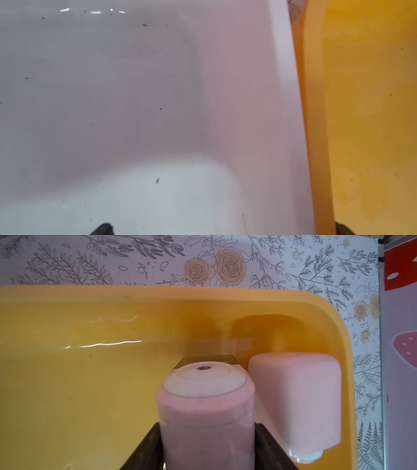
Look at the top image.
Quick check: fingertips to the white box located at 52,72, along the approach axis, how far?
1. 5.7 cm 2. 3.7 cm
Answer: 1
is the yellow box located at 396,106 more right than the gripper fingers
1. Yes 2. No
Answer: 1
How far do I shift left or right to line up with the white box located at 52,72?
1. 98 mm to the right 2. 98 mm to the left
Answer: 2
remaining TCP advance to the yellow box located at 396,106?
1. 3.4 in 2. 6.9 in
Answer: 1
